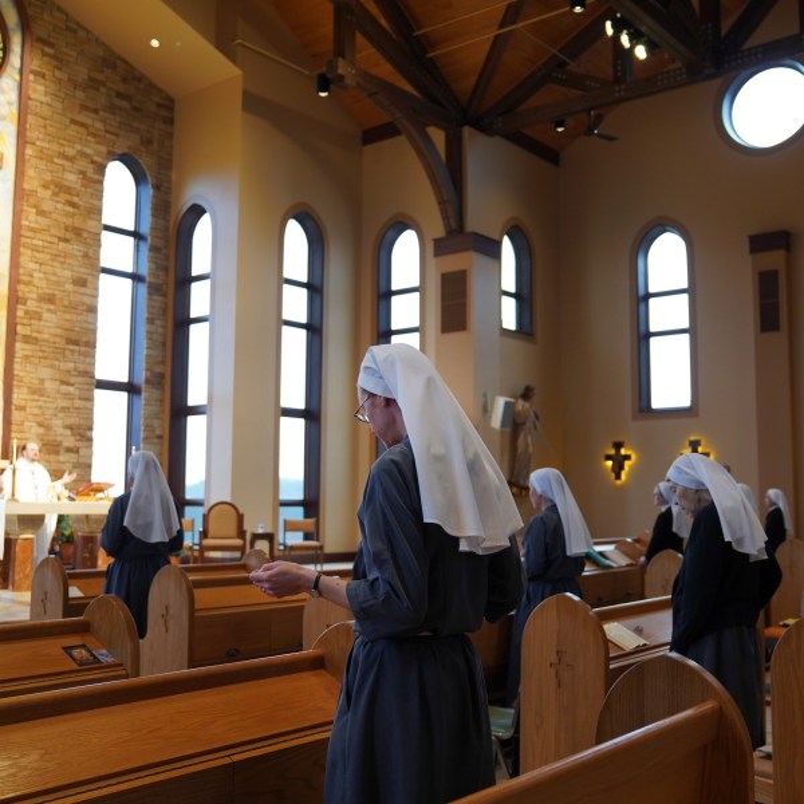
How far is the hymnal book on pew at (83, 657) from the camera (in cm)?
331.0
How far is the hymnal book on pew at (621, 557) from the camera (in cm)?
818.4
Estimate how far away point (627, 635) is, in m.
4.527
